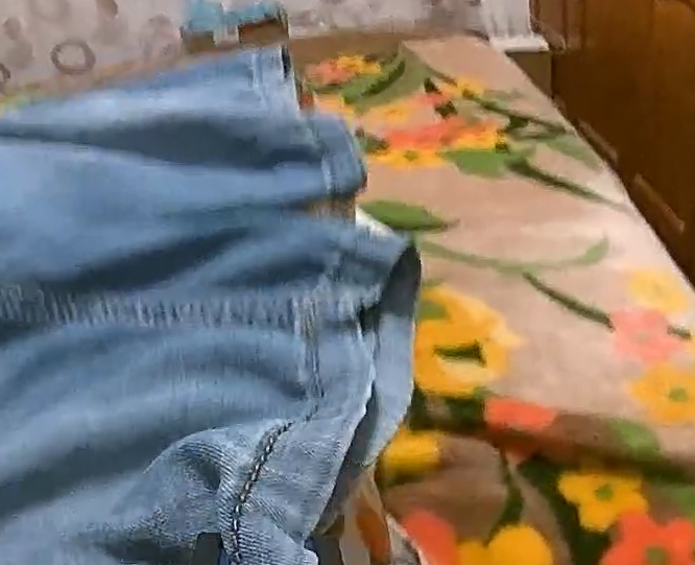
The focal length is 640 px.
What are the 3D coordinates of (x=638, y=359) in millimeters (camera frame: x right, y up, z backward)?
(264, -60, -537)

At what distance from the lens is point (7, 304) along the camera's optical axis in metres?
0.215

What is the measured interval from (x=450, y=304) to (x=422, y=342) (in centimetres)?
6.2

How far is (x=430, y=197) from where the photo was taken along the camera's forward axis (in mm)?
787

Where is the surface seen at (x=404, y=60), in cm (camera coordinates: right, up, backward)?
(12.7, 46.7, -128.9)

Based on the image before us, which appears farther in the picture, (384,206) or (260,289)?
(384,206)

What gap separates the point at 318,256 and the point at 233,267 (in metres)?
0.031

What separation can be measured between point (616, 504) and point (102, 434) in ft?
1.240

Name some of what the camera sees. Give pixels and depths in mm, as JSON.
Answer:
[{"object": "bed", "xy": [636, 515], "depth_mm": 401}, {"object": "flowered blanket", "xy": [583, 348], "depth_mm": 553}]

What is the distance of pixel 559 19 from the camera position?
1.864 metres

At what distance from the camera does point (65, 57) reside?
1.956m

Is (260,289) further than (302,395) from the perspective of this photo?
Yes

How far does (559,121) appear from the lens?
100.1 cm

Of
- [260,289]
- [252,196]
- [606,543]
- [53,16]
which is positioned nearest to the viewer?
[260,289]

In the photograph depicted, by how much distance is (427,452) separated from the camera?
460 millimetres

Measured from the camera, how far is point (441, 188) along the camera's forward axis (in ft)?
2.656

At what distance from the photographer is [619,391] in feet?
1.663

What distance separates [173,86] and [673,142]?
1311mm
